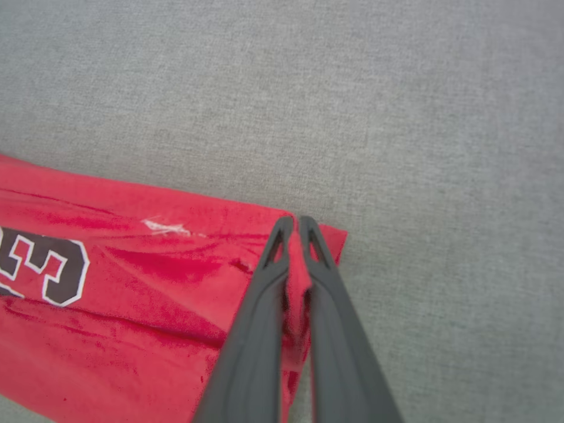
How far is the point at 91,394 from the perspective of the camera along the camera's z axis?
0.163 meters

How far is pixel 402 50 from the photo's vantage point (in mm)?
185

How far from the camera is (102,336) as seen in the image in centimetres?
17.1

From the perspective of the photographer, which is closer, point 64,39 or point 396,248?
point 396,248

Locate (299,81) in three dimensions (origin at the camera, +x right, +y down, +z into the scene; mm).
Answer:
(12, -86, 190)

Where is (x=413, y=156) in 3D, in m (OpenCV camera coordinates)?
(0.077, -0.032, 0.165)

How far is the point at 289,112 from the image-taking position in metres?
0.185

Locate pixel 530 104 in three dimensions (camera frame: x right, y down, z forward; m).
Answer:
(0.149, -0.064, 0.163)

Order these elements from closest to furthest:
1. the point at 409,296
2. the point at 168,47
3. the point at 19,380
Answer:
1. the point at 409,296
2. the point at 19,380
3. the point at 168,47

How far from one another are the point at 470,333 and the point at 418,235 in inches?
2.20

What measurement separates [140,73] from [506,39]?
0.255 meters

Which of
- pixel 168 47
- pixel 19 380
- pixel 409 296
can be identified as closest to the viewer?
pixel 409 296

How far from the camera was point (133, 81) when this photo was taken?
0.705ft

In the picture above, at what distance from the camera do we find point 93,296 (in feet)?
0.589

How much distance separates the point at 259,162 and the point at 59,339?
162 millimetres

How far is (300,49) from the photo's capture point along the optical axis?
197 millimetres

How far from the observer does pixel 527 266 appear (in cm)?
14.4

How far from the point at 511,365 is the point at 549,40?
20.2cm

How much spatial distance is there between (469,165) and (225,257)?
0.490 ft

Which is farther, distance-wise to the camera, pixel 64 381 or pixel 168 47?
pixel 168 47

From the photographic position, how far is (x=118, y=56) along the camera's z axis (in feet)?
0.740

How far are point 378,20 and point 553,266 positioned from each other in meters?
0.187

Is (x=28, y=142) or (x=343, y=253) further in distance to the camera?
(x=28, y=142)
